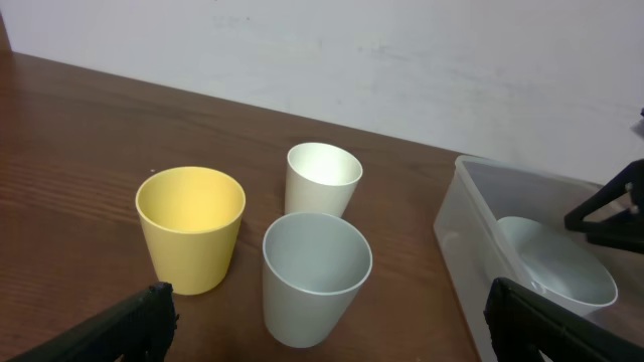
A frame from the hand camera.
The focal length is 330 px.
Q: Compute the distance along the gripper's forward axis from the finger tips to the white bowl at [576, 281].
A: 7.4 inches
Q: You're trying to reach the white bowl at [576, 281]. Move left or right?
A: Right
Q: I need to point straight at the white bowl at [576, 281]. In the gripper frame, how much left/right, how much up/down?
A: 10.4 inches right, then 6.7 inches down
